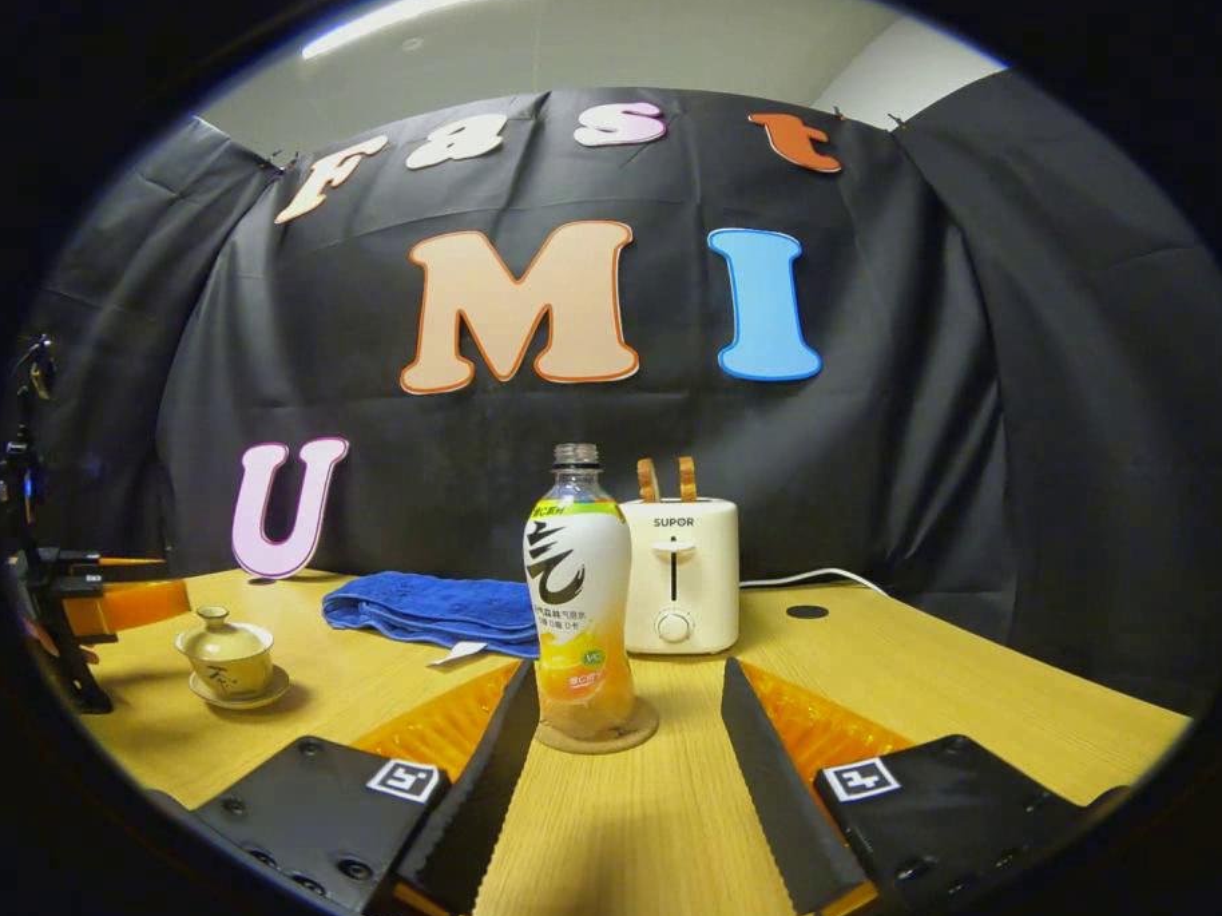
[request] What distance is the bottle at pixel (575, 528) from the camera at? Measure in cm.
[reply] about 22.8 centimetres
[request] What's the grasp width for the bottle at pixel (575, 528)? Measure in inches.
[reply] about 2.2 inches
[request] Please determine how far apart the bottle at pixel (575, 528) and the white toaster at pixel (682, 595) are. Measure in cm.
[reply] about 20.2 centimetres
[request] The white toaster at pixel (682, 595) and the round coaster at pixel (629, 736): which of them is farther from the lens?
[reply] the white toaster
